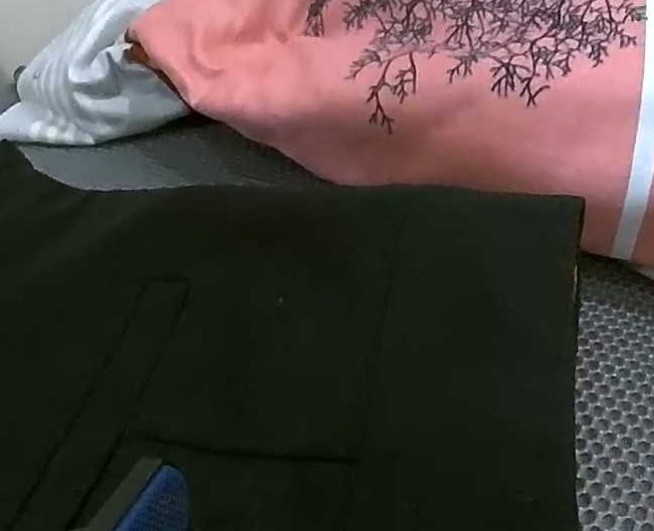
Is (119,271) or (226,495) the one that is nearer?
(226,495)

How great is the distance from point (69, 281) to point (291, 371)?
9.6cm

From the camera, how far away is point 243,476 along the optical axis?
0.430 ft

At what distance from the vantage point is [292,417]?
0.138m

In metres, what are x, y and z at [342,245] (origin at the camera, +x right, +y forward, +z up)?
(0.004, 0.170, 0.006)

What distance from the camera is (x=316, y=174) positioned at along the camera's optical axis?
0.291 metres

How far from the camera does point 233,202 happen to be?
201mm

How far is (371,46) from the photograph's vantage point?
252 mm

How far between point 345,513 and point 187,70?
0.791 feet

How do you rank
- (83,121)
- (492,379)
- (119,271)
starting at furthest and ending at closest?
(83,121) → (119,271) → (492,379)

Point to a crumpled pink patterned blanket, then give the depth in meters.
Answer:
(653, 105), 0.189 meters

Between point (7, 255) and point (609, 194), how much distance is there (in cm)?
22.6

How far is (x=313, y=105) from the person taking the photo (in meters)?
0.250

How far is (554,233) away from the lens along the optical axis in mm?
149

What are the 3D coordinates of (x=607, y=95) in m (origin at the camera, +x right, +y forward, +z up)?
(0.097, 0.196, 0.061)

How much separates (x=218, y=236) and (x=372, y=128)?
83 mm

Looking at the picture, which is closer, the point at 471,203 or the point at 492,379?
the point at 492,379

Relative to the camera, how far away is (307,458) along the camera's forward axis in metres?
0.130
